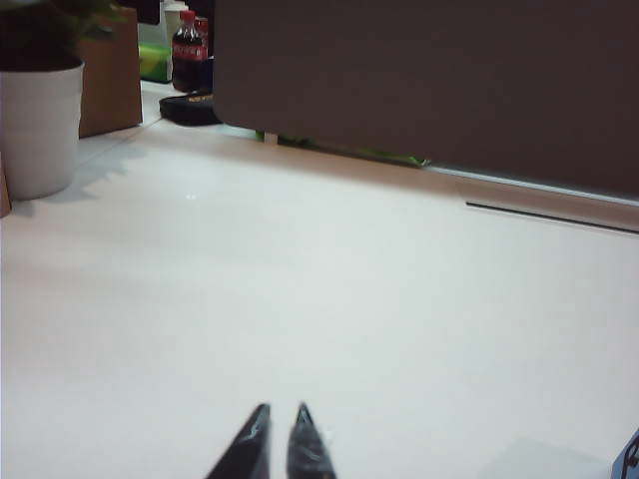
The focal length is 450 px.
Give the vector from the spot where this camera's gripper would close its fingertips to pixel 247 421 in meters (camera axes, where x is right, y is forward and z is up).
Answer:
(-0.043, 0.197, -0.078)

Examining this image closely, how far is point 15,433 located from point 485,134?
0.724m

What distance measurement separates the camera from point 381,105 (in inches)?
29.38

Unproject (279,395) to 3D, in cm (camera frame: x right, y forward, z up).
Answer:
(-3.4, 31.4, -10.7)

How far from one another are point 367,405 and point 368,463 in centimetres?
4.5

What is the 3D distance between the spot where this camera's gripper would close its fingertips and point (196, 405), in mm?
227

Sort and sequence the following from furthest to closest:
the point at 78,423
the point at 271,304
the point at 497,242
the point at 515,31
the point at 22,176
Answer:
the point at 515,31 → the point at 497,242 → the point at 22,176 → the point at 271,304 → the point at 78,423

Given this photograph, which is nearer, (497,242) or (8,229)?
(8,229)

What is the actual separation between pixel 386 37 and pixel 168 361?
0.580 meters

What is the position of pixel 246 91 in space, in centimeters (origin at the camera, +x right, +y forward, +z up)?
(-13.9, 76.9, 25.3)

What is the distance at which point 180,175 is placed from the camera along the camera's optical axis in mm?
632

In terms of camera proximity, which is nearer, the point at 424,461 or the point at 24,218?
the point at 424,461

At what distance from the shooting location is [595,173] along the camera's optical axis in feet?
2.552

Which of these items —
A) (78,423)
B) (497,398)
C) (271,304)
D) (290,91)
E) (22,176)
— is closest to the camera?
(78,423)

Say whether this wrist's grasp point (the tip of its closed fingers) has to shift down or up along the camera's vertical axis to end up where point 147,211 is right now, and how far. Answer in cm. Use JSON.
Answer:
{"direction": "up", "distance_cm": 7.2}

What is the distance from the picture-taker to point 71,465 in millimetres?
250

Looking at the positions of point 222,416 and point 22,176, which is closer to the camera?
point 222,416

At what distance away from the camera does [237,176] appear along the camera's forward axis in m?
0.659

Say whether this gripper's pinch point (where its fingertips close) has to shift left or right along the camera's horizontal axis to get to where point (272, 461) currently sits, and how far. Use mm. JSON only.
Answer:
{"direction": "left", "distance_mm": 24}

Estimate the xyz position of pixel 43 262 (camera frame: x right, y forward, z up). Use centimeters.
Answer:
(-25.5, 40.8, -2.0)

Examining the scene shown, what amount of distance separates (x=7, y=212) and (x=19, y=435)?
0.984ft

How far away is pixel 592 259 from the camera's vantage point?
0.581m

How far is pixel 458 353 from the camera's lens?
0.381m

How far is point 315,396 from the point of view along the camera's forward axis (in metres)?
0.318

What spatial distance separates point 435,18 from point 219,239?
46.8 centimetres

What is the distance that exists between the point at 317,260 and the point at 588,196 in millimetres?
593

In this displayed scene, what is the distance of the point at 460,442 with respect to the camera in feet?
0.989
